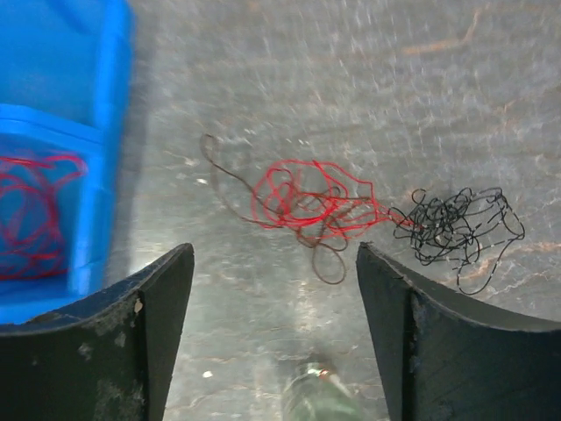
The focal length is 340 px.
Q: Give me the range from the camera to point <356, 147>.
[a] 38 cm
[b] 126 cm
[c] 21 cm
[d] 69 cm
A: a
Q: Find the distance between point <313, 33> and the camera.
[a] 86 cm
[b] 39 cm
[c] 186 cm
A: b
Q: point <502, 133> further than 90 cm from cam
[a] No
[b] Yes
A: a
Q: what is distance of point <155, 178> to the camera
[a] 37 cm
[b] 79 cm
A: a
Q: What's the depth of point <314, 222> in this frame?
[a] 37 cm
[b] 69 cm
A: a
Q: If I'm looking through this camera, how far away is point <493, 47>?
[a] 40 cm
[b] 83 cm
[c] 28 cm
[d] 58 cm
A: a
Q: So how far is point <493, 47> from point <88, 88>?
[a] 47 cm
[b] 25 cm
A: a
Q: Is the separation between point <88, 88> and the camera under 80 cm?
[a] Yes
[b] No
A: a
